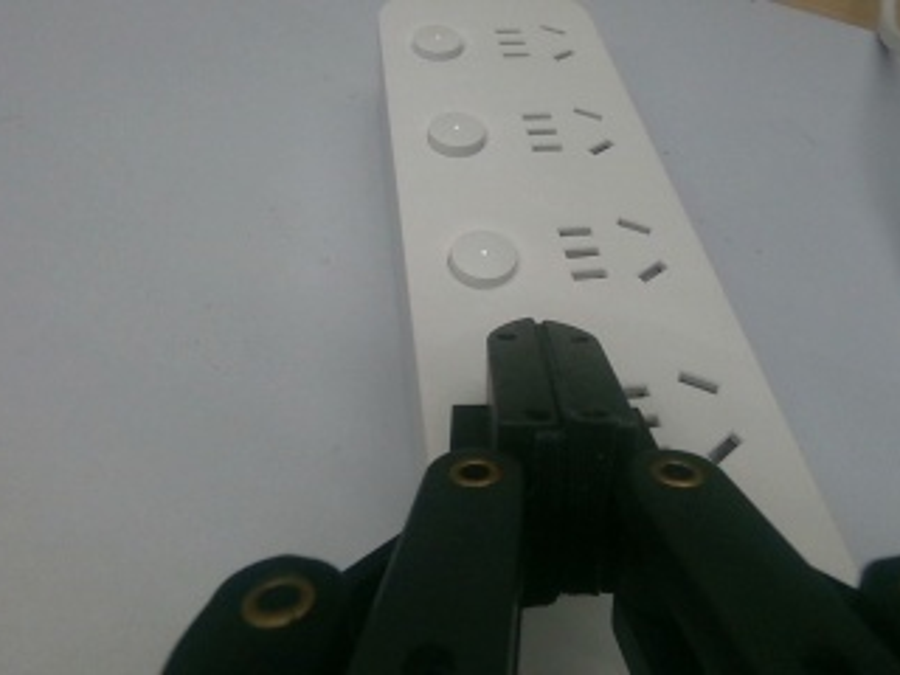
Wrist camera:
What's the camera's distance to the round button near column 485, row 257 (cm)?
Roughly 13.1 cm from the viewpoint.
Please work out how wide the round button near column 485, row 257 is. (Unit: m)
About 0.014 m.
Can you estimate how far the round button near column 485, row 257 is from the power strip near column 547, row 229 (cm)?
Roughly 1.8 cm.
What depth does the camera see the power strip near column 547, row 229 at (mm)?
About 140 mm from the camera.
